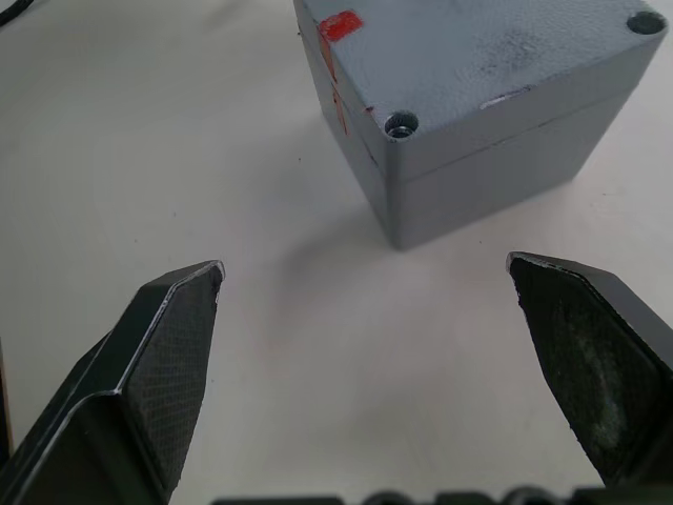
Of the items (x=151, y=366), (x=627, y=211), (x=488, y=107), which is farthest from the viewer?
(x=627, y=211)

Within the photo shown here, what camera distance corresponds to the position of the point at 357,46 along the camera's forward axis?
0.108m

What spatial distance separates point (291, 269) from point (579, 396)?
0.325 feet

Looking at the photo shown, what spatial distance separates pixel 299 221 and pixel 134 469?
0.108 meters

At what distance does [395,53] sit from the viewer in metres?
0.105

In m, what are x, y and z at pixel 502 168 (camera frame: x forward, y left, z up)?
(0.121, -0.049, 0.024)

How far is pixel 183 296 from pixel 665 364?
3.05 inches

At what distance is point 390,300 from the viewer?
13.9cm

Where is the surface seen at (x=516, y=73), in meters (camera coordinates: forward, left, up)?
(0.098, -0.043, 0.043)

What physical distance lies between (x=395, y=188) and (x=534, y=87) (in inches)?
1.61

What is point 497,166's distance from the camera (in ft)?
0.394

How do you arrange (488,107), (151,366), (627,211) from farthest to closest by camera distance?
(627,211) > (488,107) > (151,366)

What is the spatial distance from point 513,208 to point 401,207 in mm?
52

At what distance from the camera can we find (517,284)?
9.9 cm

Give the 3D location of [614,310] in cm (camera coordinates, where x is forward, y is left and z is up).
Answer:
(6.6, -4.5, -1.0)

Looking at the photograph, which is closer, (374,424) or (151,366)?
(151,366)

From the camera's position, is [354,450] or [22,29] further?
[22,29]

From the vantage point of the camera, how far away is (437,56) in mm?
103

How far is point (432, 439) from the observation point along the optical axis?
11.4cm

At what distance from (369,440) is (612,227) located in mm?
107

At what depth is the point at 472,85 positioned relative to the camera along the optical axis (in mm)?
98

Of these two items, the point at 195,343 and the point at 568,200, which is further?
the point at 568,200

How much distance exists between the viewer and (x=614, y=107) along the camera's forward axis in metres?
0.116
